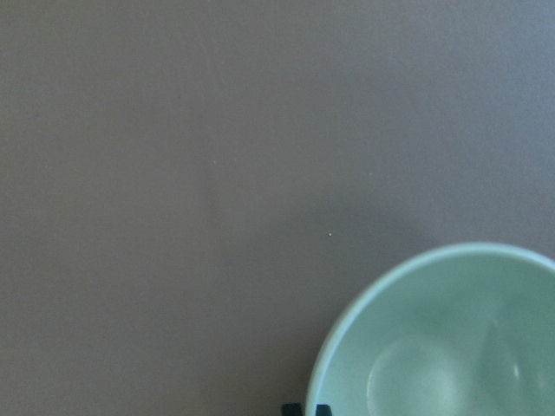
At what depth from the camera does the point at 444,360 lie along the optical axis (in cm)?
19.3

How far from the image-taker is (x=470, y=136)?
20.7 cm

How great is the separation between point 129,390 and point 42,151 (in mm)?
118

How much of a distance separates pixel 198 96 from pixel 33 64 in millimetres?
78

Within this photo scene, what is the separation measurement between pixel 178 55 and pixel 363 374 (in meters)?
0.177

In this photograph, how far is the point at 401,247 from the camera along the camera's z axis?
0.655 feet

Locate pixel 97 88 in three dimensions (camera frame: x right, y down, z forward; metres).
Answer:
(-0.086, -0.058, 0.192)

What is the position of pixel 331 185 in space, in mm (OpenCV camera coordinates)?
(26, -13, 199)

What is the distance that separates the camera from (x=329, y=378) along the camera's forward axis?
0.600 feet

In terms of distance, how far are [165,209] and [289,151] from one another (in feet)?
0.216

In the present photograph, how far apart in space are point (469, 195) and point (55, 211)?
201 millimetres

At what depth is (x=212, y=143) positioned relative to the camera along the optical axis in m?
0.195

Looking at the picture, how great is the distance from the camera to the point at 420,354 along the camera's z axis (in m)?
0.193

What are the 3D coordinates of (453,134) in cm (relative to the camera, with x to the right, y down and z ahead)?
(8.9, -3.9, 20.6)

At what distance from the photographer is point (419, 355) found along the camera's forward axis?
0.193 metres

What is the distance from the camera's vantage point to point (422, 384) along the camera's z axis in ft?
0.633

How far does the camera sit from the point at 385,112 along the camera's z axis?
204 mm

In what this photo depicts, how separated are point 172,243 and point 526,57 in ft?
0.679
